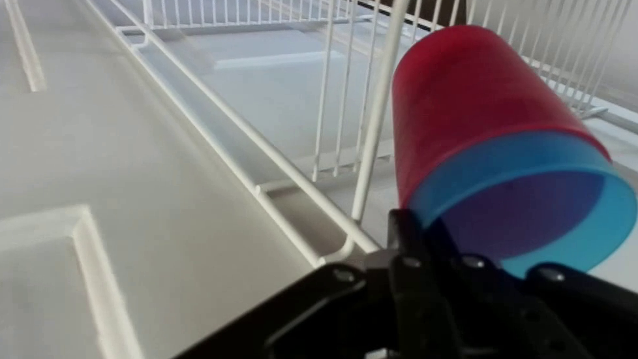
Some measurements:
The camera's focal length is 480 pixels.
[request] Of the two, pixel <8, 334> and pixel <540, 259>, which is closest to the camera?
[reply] pixel <540, 259>
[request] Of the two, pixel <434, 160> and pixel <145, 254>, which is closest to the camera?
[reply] pixel <434, 160>
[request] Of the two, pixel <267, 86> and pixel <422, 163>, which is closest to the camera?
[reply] pixel <422, 163>
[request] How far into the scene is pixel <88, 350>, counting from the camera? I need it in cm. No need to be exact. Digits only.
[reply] 21
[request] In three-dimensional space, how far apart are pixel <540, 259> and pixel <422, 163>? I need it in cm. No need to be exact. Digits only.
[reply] 7
